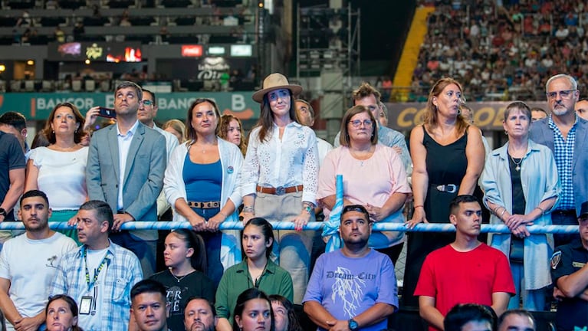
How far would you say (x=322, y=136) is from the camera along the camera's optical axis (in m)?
23.3

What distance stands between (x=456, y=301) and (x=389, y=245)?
78 cm

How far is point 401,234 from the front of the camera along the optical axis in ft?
20.2

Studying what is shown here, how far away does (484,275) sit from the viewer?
5.49m

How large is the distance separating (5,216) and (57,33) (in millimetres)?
22384

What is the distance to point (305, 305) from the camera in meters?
5.75

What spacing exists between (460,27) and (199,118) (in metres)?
21.0

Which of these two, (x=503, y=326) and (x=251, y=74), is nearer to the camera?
(x=503, y=326)

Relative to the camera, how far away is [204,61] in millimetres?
26406

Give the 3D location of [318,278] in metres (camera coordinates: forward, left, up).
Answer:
(5.78, -0.18, -0.83)

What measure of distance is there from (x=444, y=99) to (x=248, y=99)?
57.1ft

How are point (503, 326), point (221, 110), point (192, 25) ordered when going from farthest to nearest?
point (192, 25) → point (221, 110) → point (503, 326)

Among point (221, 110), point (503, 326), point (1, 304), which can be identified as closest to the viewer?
point (503, 326)

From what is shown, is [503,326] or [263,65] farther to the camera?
[263,65]

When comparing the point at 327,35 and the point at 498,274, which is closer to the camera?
the point at 498,274

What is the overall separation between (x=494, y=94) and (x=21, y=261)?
17380 millimetres

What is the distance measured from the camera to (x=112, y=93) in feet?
77.9

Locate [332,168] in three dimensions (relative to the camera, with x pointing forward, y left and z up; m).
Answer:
(6.16, -0.30, -0.03)

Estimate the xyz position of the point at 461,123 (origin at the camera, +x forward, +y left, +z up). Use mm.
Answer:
(6238, -1330, 332)

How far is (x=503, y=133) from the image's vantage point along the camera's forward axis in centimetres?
2209

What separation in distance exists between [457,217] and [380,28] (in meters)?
25.3

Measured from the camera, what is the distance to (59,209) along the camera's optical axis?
6.43m

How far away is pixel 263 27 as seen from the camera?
26.1 meters
